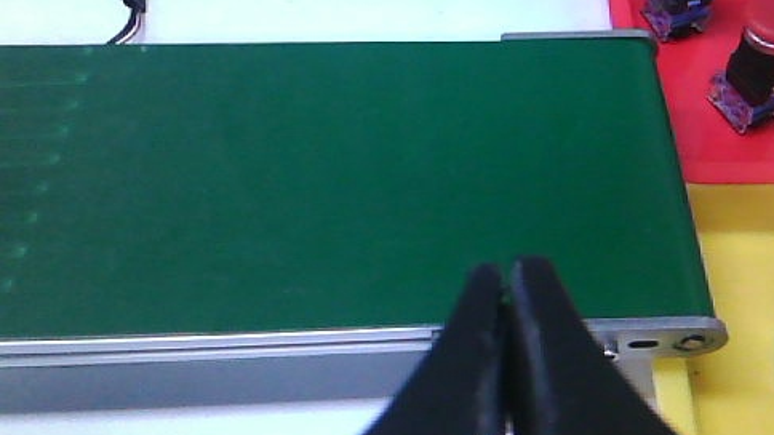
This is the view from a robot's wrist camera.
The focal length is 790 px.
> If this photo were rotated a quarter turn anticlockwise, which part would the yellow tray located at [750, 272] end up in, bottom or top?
top
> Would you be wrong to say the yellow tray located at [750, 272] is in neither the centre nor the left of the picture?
no
